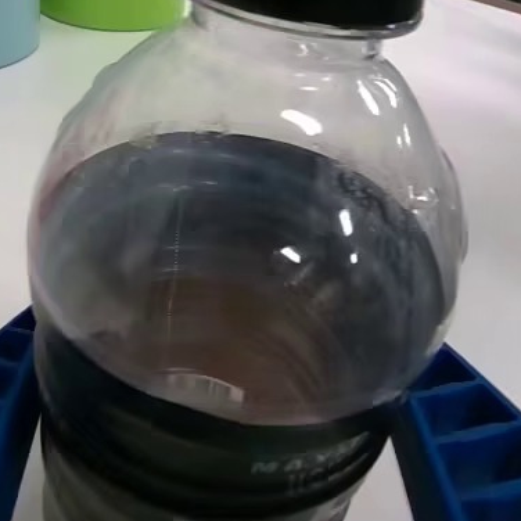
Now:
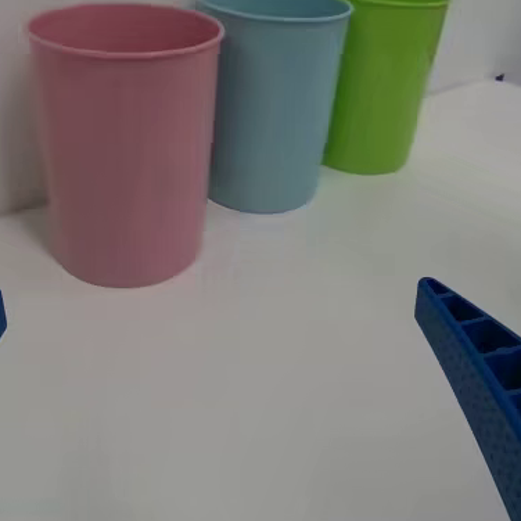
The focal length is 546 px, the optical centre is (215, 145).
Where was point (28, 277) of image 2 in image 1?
out of view
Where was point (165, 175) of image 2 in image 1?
out of view
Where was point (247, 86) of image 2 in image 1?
out of view
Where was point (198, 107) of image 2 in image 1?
out of view
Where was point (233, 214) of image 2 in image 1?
out of view
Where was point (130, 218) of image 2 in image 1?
out of view
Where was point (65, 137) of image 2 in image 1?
out of view
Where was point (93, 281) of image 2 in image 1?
out of view
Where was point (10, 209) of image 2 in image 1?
out of view
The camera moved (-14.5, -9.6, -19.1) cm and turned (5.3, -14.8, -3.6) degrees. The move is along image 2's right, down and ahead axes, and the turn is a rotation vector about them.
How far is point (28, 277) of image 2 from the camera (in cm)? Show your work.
Same point in image 1: out of view, so can't triangulate
Depth by eye ≈ 50.3 cm
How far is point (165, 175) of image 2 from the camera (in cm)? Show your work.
Same point in image 1: out of view, so can't triangulate
Depth by eye ≈ 45.1 cm
